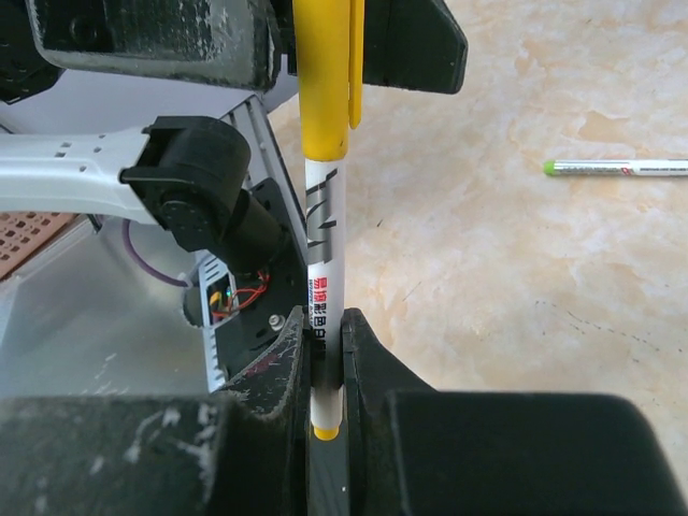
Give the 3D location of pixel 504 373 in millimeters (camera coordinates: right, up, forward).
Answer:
(99, -69, 257)

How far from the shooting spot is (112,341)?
1.510ft

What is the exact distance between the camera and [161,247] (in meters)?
0.517

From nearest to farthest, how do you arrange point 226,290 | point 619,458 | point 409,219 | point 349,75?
point 619,458, point 349,75, point 409,219, point 226,290

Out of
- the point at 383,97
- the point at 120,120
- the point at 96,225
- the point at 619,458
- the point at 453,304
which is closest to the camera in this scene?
the point at 619,458

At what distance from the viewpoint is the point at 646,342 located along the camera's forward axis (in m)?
0.230

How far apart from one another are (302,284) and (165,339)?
16.5cm

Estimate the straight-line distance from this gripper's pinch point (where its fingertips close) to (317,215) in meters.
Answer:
0.054

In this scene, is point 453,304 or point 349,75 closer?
point 349,75

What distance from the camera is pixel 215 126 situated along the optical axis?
31.5 cm

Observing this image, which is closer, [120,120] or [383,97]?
[383,97]

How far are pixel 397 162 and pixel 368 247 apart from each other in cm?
9.4

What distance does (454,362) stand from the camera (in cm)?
27.6

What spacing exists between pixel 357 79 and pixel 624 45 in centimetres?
36.6

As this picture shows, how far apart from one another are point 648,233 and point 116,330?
49.9 cm

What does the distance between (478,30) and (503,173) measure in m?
0.209

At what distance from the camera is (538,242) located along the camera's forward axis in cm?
29.1

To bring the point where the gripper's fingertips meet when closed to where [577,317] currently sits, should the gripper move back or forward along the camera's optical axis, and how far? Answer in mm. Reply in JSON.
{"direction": "forward", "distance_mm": 105}

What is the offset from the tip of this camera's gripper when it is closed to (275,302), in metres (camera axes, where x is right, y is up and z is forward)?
(-0.055, -0.015, 0.216)

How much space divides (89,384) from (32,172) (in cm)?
23.8

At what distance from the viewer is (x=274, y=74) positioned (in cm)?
7.8

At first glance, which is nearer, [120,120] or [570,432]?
[570,432]

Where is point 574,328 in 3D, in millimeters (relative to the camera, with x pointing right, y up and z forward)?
(139, -40, 251)

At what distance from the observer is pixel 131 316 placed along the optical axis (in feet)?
1.534

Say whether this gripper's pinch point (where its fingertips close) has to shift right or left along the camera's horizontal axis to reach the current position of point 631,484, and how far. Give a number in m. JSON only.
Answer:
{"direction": "right", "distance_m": 0.024}

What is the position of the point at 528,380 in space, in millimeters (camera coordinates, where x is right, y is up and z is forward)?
(110, -71, 249)

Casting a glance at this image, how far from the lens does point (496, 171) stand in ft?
1.111
